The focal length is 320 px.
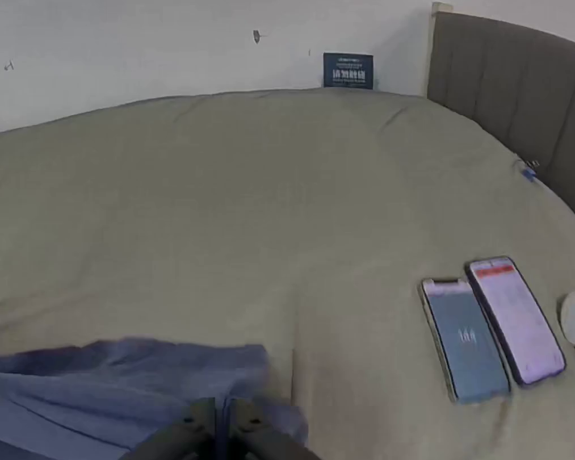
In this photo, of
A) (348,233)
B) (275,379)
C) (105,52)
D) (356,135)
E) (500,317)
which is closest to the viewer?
(275,379)

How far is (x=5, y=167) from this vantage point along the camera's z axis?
0.615 m

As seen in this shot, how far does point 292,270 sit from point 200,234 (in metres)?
0.129

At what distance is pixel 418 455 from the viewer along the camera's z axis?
0.672ft

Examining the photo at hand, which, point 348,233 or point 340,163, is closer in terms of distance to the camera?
point 348,233

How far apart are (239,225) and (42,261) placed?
27.4cm

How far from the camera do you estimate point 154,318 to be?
29.3cm

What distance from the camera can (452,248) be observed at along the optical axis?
1.278 ft

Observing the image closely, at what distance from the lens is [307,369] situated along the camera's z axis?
265 millimetres

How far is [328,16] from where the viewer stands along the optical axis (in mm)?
941

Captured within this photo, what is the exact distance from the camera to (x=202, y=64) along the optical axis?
99.9cm

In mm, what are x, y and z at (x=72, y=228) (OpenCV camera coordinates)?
(-313, -9, 402)

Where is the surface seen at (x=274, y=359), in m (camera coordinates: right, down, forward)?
(-0.009, 0.114, 0.270)

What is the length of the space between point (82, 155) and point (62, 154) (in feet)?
0.265

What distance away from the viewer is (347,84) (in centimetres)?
108.6

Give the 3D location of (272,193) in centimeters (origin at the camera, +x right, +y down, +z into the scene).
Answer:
(-2.1, -5.3, 47.4)

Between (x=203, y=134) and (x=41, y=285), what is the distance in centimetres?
46.9

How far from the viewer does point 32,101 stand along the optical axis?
95.2 cm

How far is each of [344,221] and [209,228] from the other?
0.177m

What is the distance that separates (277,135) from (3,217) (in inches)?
22.15

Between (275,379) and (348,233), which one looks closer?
(275,379)

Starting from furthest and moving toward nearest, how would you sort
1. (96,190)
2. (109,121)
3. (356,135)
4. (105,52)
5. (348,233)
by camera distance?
(105,52)
(109,121)
(356,135)
(96,190)
(348,233)

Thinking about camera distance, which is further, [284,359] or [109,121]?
[109,121]
